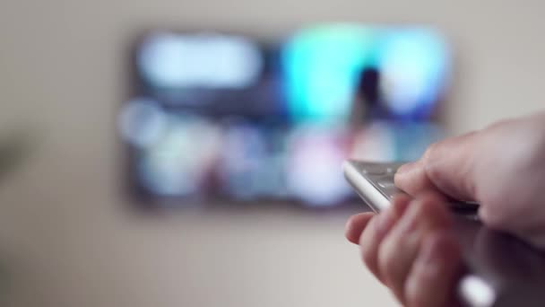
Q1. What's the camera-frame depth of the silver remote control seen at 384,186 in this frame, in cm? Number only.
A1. 42.8

